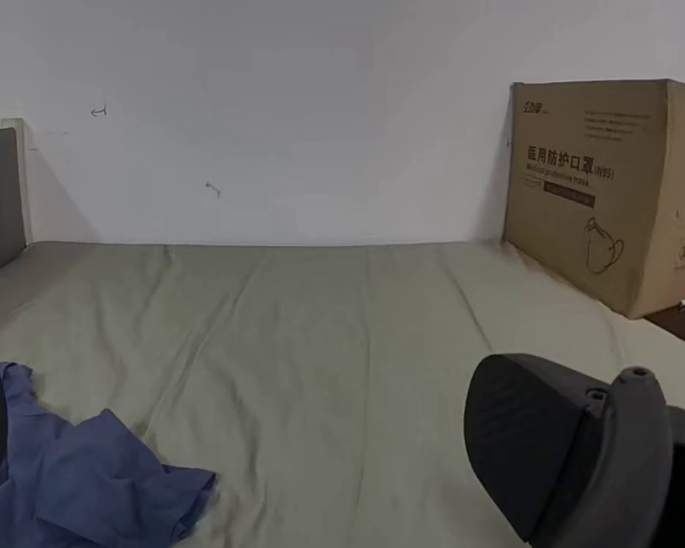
**Please estimate how far point (501, 62) lies from point (351, 116). Use mm. Format: JSON**
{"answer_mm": 531}

**Which sits closer to the camera, point (272, 362) or point (189, 193), in this frame? Format: JSON**
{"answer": "point (272, 362)"}

**Given point (294, 337) and point (173, 102), return the one closer to the camera. Format: JSON**
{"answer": "point (294, 337)"}

**Please report the distance between the lens and point (276, 148). Use mm. Format: JSON**
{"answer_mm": 1100}

**Find the distance between point (501, 62) and the camera. Use mm. Format: JSON**
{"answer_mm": 1146}

